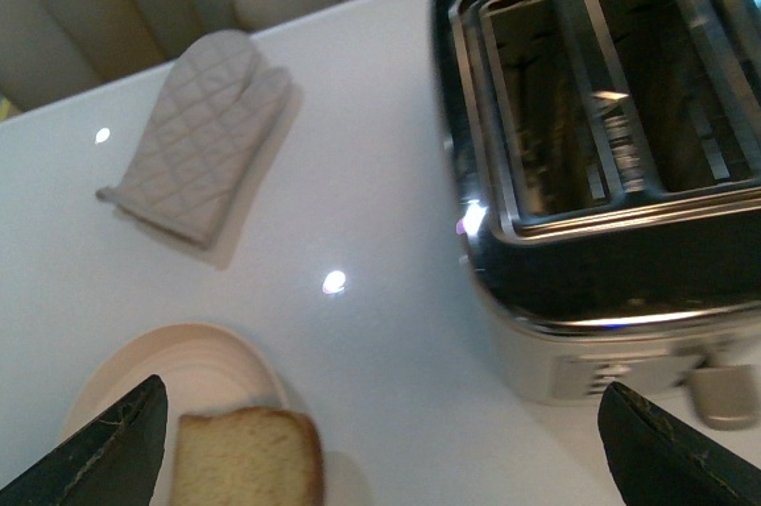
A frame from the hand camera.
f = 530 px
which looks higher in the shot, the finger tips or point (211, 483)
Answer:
The finger tips.
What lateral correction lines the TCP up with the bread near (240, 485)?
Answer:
Left 7.7 centimeters.
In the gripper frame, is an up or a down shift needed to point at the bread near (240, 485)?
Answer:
Down.
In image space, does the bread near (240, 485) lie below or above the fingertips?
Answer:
Below.
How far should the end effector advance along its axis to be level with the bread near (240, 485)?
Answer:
16.7 centimeters.
